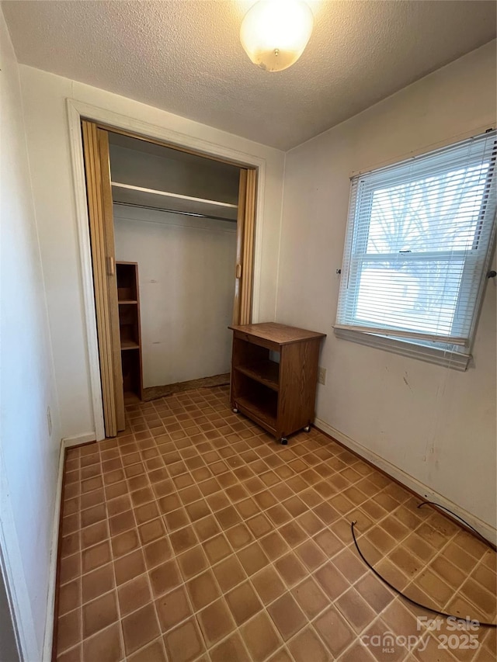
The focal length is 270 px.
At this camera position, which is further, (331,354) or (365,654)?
(331,354)

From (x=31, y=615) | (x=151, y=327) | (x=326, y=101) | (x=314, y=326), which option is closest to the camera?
(x=31, y=615)

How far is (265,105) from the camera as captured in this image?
5.79 ft

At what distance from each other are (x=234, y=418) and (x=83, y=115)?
2.45m

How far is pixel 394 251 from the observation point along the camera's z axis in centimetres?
167

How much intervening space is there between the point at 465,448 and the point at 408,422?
0.96 feet

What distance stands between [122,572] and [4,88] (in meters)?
2.06

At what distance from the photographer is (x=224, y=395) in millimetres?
2869

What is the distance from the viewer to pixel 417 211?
1546mm

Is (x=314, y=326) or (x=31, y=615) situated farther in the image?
(x=314, y=326)

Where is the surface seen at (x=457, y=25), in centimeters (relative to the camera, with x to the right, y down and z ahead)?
(91, -133, 117)

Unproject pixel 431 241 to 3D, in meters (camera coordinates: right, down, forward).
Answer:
(1.02, -0.50, 1.49)

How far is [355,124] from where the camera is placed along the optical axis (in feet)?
6.02

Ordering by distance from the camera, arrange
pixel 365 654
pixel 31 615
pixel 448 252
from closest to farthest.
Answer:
pixel 31 615, pixel 365 654, pixel 448 252

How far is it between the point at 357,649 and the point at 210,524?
29.3 inches

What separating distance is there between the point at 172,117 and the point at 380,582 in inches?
117

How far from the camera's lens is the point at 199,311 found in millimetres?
3096

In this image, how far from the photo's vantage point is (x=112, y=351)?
6.61 feet

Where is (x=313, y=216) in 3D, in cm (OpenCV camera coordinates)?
(53, -94, 220)

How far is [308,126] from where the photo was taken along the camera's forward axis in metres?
2.00

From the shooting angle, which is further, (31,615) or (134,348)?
(134,348)

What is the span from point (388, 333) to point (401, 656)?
55.3 inches

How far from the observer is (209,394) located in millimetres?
2871
